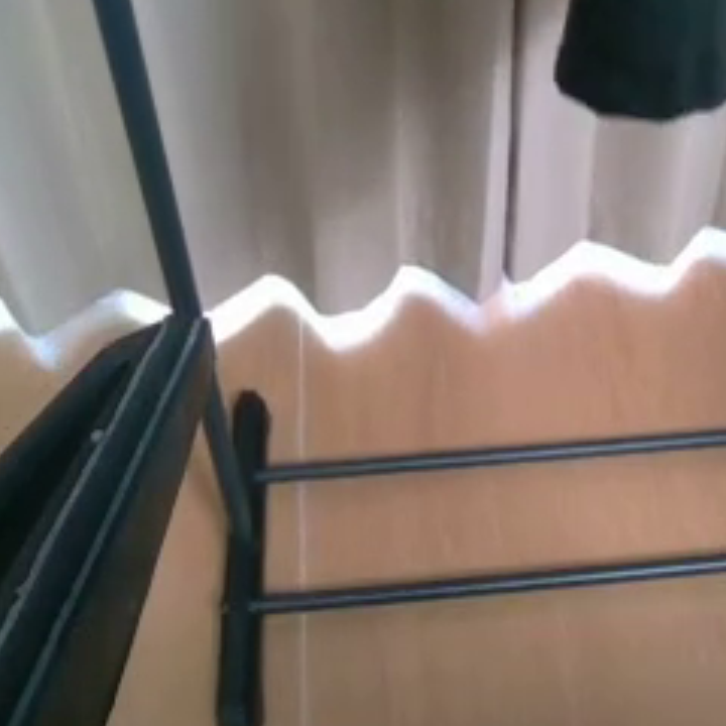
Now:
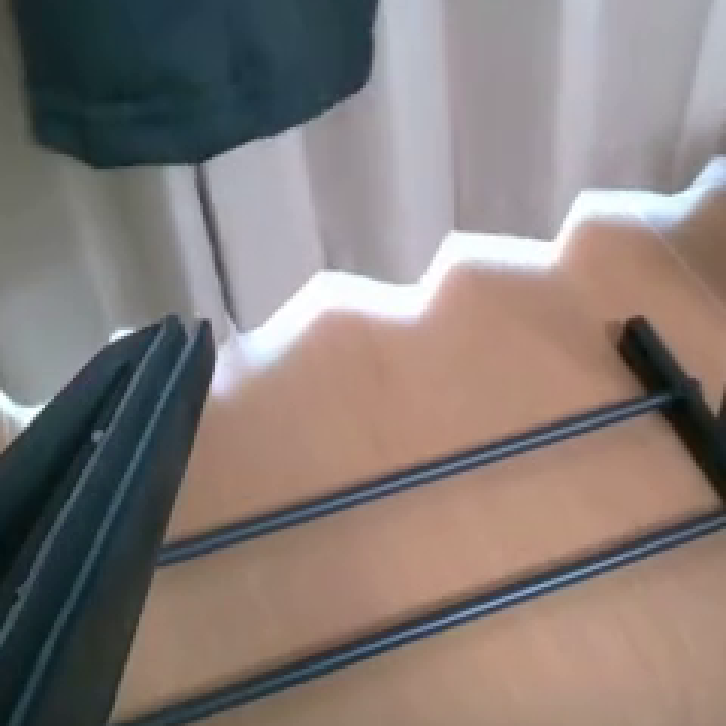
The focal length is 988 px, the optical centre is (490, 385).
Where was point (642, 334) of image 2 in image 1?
out of view
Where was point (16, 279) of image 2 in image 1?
[340, 203]
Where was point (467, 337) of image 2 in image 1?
[708, 331]
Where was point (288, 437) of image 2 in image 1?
[534, 385]
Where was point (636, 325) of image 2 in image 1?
out of view
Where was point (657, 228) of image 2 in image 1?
out of view
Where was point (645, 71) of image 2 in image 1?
out of view
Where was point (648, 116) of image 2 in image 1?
out of view
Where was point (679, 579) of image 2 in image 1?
out of view
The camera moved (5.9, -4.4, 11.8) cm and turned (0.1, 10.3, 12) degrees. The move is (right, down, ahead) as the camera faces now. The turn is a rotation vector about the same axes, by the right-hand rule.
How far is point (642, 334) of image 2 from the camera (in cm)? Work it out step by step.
In image 1: out of view, so can't triangulate
Depth ≈ 117.0 cm
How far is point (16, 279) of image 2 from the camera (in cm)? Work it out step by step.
In image 1: (340, 203)
Lens distortion: small
Without the rotation = (340, 203) rotated by (-0.1, -10.3, -12) degrees = (116, 252)
Shift in x = 116 − 16 = 100 px
Pixels from centre = 116 − 490 = -374 px
Depth = (focal length × move right − pixels from centre × move ahead) ÷ shift = (988 × 5.9 − (-374) × 11.8) ÷ 100 = (5829.2 − (-4413.2)) ÷ 100 = 10242.4 ÷ 100 = 102.4 cm
